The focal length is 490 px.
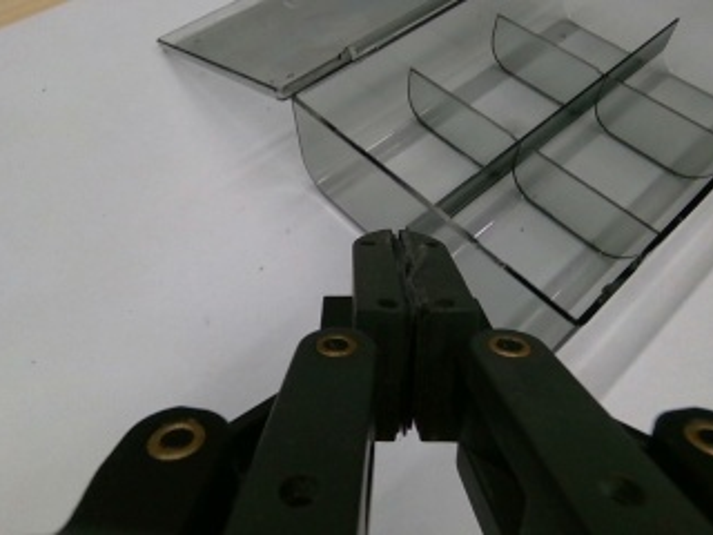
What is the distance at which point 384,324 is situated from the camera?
0.271 feet

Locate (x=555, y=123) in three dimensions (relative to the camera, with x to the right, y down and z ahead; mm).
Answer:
(83, -60, 200)

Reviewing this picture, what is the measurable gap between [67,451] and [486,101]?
222 mm

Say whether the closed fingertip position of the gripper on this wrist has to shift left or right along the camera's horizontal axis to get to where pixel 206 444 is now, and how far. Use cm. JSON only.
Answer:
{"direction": "left", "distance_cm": 2.9}

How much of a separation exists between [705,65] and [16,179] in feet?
1.058

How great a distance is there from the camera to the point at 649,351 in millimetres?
168

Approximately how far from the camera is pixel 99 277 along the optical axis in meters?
0.187

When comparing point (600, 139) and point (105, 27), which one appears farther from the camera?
point (105, 27)

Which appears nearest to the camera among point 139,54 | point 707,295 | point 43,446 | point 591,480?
point 591,480

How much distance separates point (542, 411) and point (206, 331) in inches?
5.45

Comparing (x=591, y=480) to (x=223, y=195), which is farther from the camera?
(x=223, y=195)

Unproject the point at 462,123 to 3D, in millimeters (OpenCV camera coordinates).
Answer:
(45, -61, 204)

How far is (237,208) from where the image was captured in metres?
0.204

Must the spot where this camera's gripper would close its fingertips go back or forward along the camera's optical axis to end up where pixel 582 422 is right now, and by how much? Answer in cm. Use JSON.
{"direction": "back", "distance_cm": 5.5}

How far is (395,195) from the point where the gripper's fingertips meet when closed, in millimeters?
53

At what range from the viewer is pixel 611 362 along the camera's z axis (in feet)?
0.546

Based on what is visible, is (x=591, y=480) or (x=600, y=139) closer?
(x=591, y=480)

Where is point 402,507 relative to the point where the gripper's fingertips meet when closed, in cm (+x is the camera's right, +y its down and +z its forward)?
(0.3, 6.4, 3.1)

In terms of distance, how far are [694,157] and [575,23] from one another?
0.365 feet

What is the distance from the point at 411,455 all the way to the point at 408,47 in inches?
6.24

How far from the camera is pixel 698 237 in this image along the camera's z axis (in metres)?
0.192

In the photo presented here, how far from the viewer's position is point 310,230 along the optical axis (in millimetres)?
197

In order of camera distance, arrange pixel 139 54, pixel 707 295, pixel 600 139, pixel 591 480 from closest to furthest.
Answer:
pixel 591 480 → pixel 707 295 → pixel 600 139 → pixel 139 54

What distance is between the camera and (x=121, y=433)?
0.515 ft

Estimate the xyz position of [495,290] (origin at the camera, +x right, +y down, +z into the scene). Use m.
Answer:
(0.042, 0.007, 0.144)

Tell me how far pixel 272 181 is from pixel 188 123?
0.057 metres

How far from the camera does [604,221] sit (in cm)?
17.6
